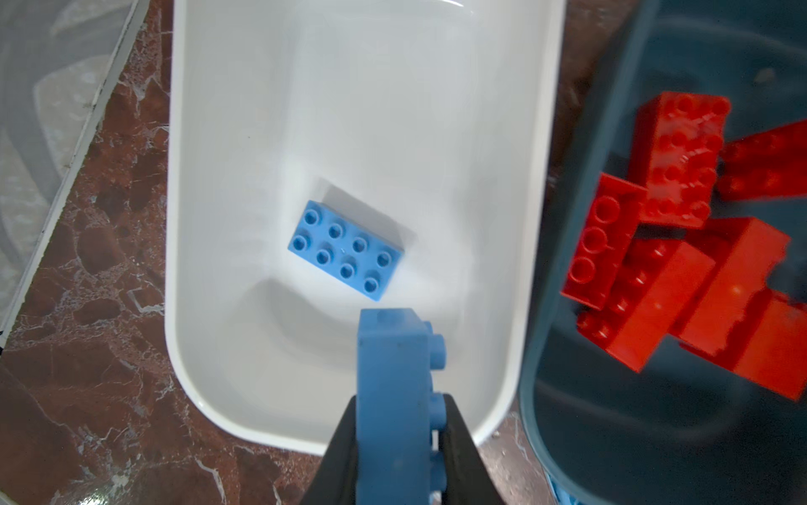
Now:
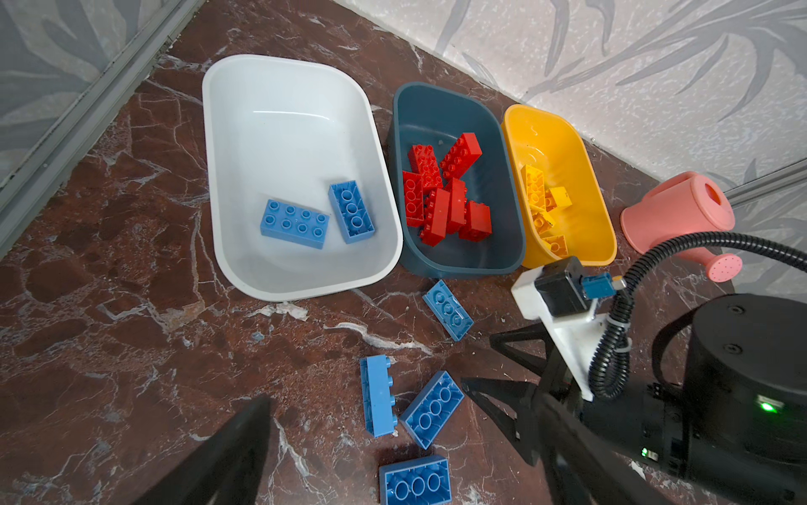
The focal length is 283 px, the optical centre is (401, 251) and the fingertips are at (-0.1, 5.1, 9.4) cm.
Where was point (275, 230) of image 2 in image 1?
[306, 261]
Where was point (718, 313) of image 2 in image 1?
out of view
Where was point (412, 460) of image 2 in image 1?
out of view
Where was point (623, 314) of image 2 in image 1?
out of view
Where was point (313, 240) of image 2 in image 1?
[363, 294]
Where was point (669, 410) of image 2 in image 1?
out of view
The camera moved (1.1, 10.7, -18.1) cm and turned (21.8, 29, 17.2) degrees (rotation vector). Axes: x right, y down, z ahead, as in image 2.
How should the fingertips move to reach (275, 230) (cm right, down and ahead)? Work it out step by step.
Match in image 1: (306, 261)
Lens distortion: small
Corrected for the turn = (306, 261) rotated by (-21.8, -29, -17.2) degrees = (93, 485)
Parallax in y = 485 - 230 = 255 px
Pixels from centre = 485 - 251 = 234 px
Depth = (focal length · move down - pixels from centre · move ahead) / parallax = (283 · 10.7 - 234 · (-18.1)) / 255 = (3028.1 - (-4235.4)) / 255 = 7263.5 / 255 = 28.5 cm
Right of the camera ≈ -12.8 cm
Down from the camera ≈ -1.9 cm
Offset = (right, down, depth) - fingertips = (-12.8, -1.9, 28.5) - (-0.1, 5.1, 9.4) = (-12.7, -7.0, 19.1) cm
Would the fingertips close on that exact spot? no
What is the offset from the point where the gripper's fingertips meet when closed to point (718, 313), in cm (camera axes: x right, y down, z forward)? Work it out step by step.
Match in image 1: out of view, so can't triangulate
Depth by eye ≈ 15.3 cm
Right of the camera ≈ 17.2 cm
Down from the camera ≈ 3.2 cm
Offset = (right, down, depth) - fingertips = (17.2, 3.2, 15.3) - (-0.1, 5.1, 9.4) = (17.3, -1.9, 5.9) cm
Would the fingertips close on that exact spot? no
